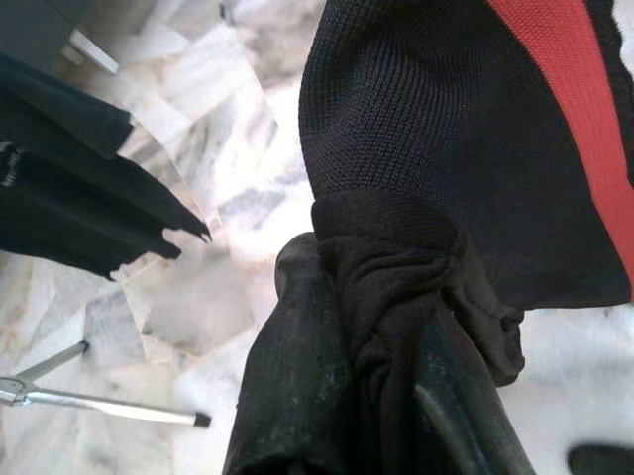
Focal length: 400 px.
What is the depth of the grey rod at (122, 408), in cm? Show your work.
Physical span ≈ 31.4 cm
Edge pixels: (25, 395), (195, 419)
Span in pixels = √((195 - 25)² + (419 - 395)²) = 172 px
Distance from the camera = focal length · physical span / span in pixels = 400 · 31.4 / 172 = 73.0 cm
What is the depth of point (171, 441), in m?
0.888
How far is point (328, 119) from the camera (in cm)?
8.7
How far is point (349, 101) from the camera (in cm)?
8.5
